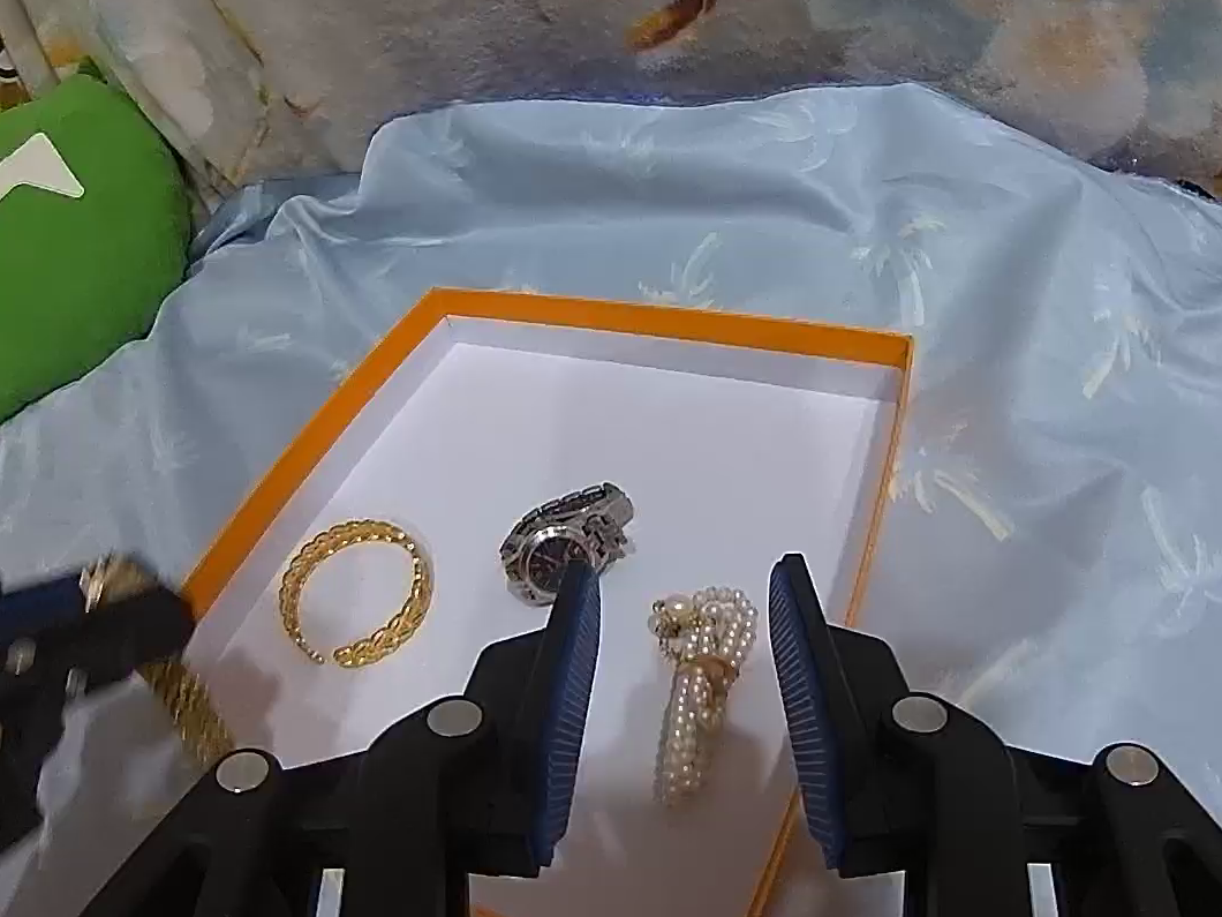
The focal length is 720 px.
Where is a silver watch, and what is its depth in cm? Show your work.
Location: (573, 528)
Opposite edges: (506, 577), (631, 502)
Size in pixels = sqrt((631 - 506)^2 + (577 - 502)^2) = 146 px
Actual size: about 4.7 cm
Distance = focal length * actual size / size in pixels = 720 * 4.7 / 146 = 23.2 cm
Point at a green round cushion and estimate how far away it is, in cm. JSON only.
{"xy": [80, 273], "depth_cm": 37.9}
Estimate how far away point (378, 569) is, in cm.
23.1
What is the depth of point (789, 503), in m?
0.227
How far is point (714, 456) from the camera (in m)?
0.247
